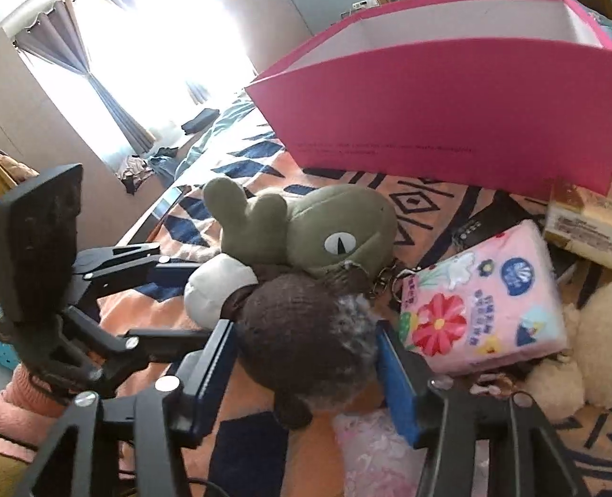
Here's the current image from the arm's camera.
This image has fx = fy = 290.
(1) What's the camera depth reading for the spot at pixel [428, 18]?
Solution: roughly 253 mm
(2) Work out how far the spot at pixel [268, 403] is from the camera's viewpoint.
Solution: roughly 152 mm
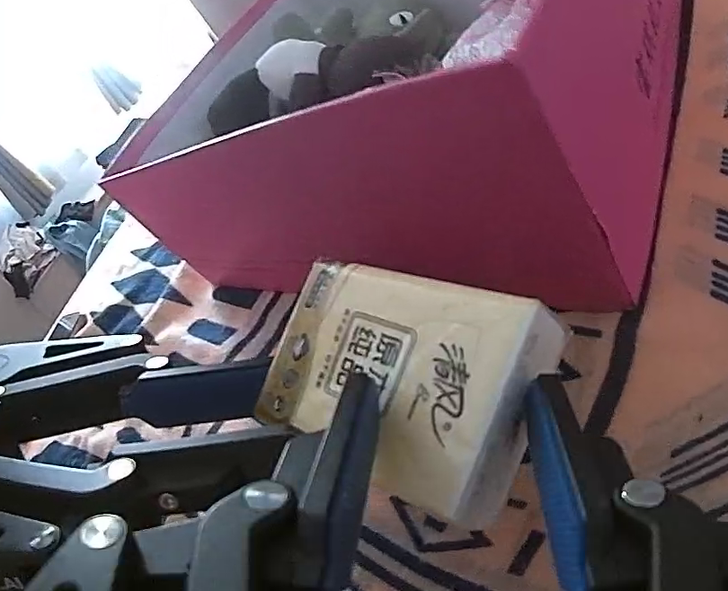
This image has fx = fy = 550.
(3) What's the camera depth reading for the spot at pixel [258, 391]?
Solution: roughly 164 mm
(4) Work out how far the spot at pixel [444, 573] is from the camera's viewpoint.
Solution: roughly 160 mm
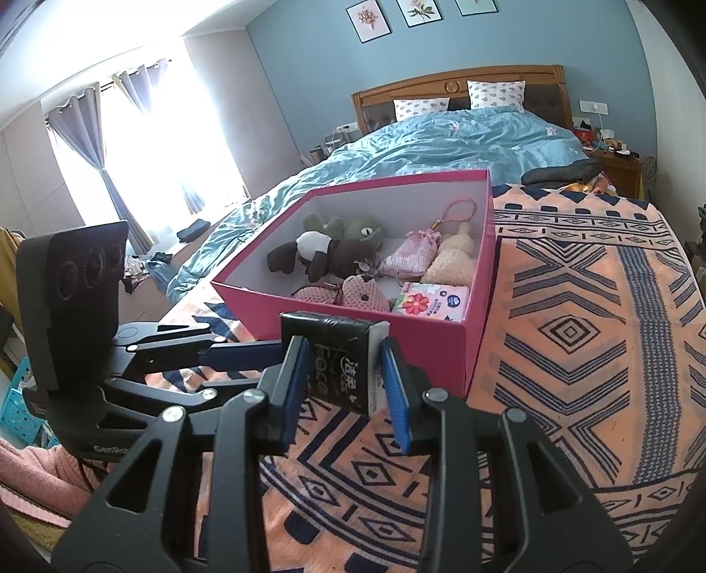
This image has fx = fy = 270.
(5) What's the camera depth reading for the spot at pixel [356, 508]?
Solution: roughly 153 mm
(6) Work out how far the spot at pixel [253, 168] is from the camera's viewpoint.
Solution: roughly 2391 mm
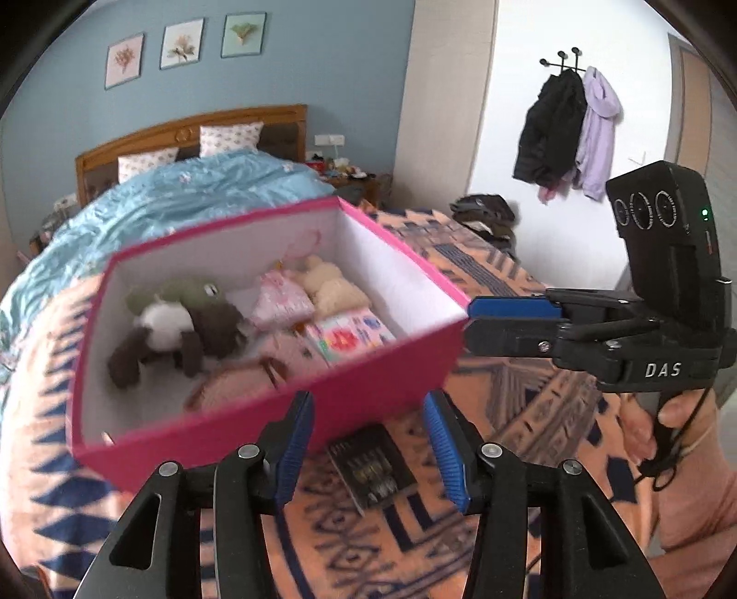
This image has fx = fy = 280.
(7) What's the camera depth reading for the spot at pixel [180, 205]?
Solution: roughly 739 mm
(8) Work out how far the spot at pixel [265, 277] is from the camera's viewpoint.
Solution: roughly 323 mm
